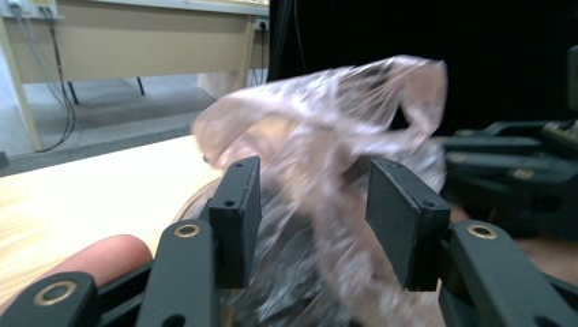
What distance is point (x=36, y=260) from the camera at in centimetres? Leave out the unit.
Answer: 29.3
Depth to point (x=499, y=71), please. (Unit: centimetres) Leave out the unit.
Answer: 97.8
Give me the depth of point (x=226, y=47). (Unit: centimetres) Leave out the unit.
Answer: 180.6
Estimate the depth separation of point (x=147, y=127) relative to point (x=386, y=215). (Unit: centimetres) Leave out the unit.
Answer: 168.8
